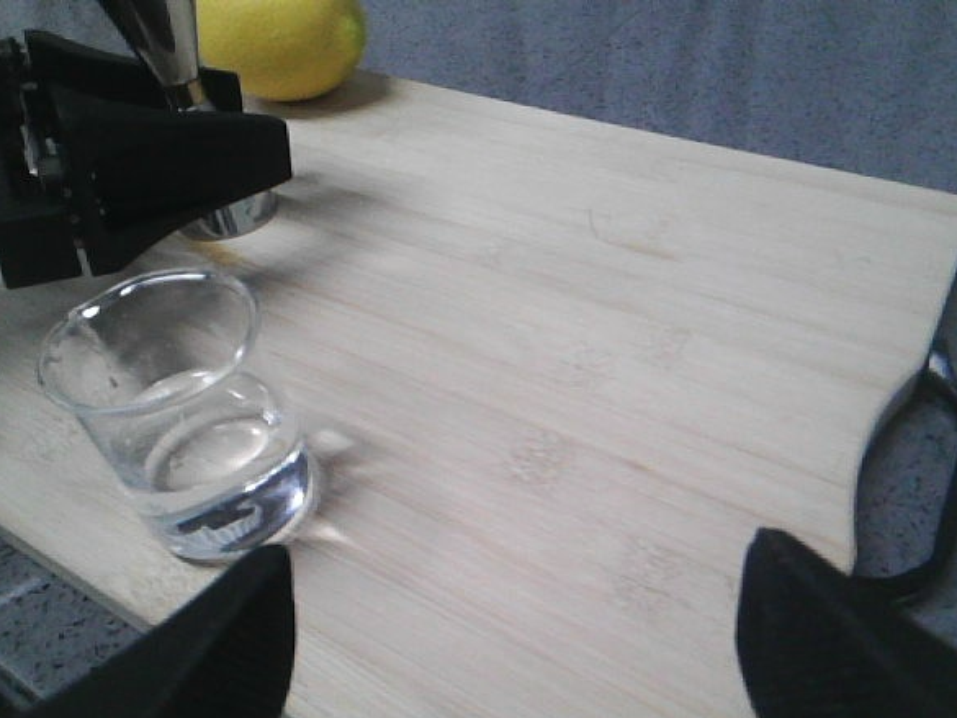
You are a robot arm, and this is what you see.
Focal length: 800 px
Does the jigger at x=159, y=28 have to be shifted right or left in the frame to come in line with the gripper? Right
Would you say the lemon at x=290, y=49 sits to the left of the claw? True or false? True
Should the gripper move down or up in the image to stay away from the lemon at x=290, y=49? Down
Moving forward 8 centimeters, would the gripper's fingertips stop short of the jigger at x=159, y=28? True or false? True
